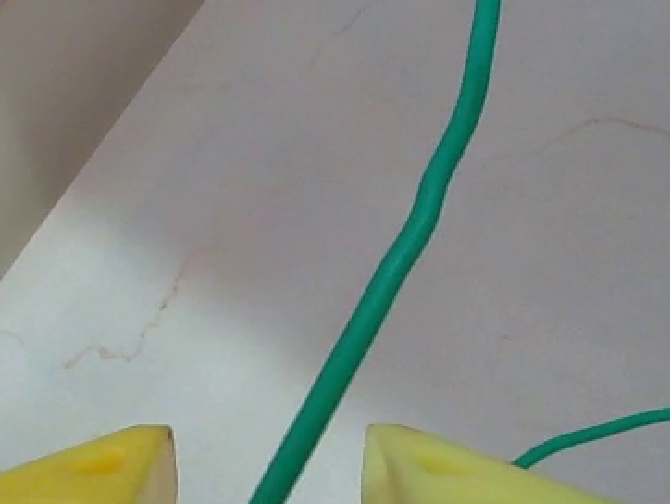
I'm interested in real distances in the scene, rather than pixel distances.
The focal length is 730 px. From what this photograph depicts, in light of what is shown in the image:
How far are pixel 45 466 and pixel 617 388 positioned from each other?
11.92 inches

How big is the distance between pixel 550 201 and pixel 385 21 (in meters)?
0.205

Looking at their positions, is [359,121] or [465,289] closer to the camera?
[465,289]

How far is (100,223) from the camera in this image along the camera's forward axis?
0.582 metres

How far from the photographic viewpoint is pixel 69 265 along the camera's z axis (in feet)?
1.891

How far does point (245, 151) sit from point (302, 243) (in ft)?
0.355

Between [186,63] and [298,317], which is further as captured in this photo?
[186,63]

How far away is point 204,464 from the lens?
0.423 meters

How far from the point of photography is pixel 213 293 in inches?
18.99

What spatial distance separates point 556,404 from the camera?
1.131 feet

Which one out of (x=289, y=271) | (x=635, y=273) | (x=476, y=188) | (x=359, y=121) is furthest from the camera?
(x=359, y=121)

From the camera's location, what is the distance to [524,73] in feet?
1.441

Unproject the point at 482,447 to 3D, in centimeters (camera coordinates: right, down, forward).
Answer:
(6.7, 9.0, 35.2)

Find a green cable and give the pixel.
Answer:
(448, 156)

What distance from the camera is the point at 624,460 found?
321 millimetres

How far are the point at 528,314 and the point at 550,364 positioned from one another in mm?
28

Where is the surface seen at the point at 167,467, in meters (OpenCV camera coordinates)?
(-0.021, 0.026, 0.089)

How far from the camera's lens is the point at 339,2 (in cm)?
55.9
